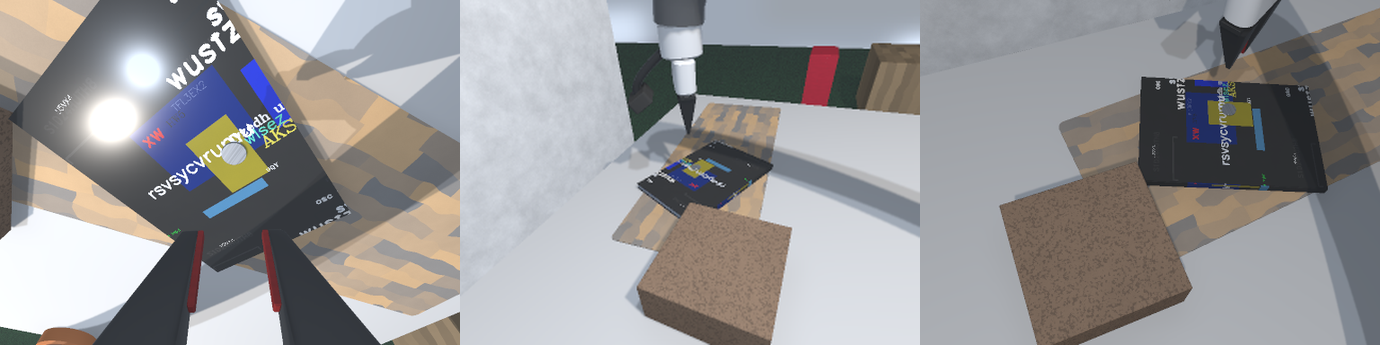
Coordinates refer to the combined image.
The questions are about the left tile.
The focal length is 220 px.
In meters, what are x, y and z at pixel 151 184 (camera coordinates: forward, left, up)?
(0.183, 0.065, -0.010)

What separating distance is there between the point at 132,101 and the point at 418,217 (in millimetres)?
277

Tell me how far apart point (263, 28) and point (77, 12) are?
109 mm

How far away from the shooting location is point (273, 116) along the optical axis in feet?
0.49

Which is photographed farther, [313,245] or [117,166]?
[313,245]

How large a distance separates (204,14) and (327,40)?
7.6 centimetres

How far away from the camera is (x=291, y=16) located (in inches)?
5.11

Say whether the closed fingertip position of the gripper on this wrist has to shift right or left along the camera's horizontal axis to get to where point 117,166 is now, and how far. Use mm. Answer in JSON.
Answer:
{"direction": "left", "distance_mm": 89}

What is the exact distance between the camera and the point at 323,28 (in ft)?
0.44

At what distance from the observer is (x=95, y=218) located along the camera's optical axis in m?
0.22

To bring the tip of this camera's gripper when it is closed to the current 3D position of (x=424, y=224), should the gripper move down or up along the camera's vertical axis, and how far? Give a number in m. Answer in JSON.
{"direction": "down", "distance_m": 0.030}

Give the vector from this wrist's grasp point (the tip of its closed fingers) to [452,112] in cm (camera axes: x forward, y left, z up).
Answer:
(7.4, -16.1, 6.8)

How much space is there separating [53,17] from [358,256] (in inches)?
13.30

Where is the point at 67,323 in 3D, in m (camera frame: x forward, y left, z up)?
(0.360, 0.265, -0.246)

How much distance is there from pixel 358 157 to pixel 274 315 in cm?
28.2

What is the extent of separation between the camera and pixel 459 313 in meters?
1.45

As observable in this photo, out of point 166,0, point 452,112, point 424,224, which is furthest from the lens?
point 424,224

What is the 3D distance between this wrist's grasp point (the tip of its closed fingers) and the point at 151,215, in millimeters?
139

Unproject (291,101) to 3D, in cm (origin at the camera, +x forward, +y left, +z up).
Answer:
(15.6, -4.3, 5.0)

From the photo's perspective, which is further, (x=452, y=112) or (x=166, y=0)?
(x=452, y=112)

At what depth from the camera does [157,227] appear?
0.21m

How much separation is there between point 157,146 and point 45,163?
4.18 inches

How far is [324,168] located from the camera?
0.19 meters

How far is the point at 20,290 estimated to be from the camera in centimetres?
30.5

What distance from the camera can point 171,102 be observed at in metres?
0.14

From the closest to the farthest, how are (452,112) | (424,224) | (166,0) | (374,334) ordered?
(166,0)
(452,112)
(424,224)
(374,334)
